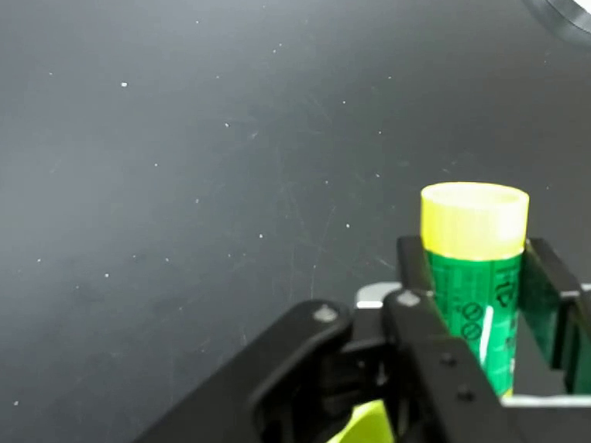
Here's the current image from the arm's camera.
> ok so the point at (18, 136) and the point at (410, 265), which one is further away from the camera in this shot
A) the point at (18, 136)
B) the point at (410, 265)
A)
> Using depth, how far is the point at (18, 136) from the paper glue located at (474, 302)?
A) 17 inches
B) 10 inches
B)
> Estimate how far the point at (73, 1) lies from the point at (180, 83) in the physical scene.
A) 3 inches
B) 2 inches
A)
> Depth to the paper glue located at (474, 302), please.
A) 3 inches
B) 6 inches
B)
